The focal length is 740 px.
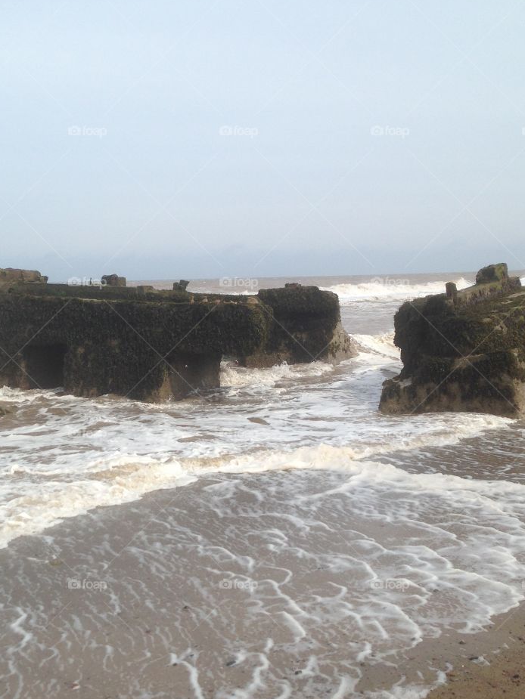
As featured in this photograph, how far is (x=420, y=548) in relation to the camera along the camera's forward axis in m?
4.90

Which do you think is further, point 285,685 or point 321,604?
point 321,604

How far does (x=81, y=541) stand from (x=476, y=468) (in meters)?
3.76

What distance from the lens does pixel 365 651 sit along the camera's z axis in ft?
11.7

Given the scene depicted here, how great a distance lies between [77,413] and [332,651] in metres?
6.91

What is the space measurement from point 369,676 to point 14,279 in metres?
10.2

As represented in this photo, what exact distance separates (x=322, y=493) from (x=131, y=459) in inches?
81.2

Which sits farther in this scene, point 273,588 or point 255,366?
point 255,366

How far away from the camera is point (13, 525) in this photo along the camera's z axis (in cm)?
530

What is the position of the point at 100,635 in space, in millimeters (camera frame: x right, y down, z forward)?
(-854, 1510, 3765)

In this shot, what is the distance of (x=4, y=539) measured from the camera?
5.08 m

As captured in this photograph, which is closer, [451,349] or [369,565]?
[369,565]

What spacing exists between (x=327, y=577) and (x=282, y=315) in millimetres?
10589

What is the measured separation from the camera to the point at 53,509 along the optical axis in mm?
5688

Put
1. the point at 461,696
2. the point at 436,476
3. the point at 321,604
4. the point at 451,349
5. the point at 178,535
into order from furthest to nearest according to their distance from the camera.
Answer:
the point at 451,349
the point at 436,476
the point at 178,535
the point at 321,604
the point at 461,696

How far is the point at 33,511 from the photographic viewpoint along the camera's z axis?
5.61m

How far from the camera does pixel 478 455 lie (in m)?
7.42

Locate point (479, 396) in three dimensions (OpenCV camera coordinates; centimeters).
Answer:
(273, 60, 944)

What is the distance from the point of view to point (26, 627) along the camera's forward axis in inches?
151

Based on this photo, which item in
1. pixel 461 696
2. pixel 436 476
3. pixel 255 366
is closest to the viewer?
pixel 461 696

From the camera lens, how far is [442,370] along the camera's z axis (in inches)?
383

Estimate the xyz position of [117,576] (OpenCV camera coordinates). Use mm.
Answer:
(-911, 1433, 4524)

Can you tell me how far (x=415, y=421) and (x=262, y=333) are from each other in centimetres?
277
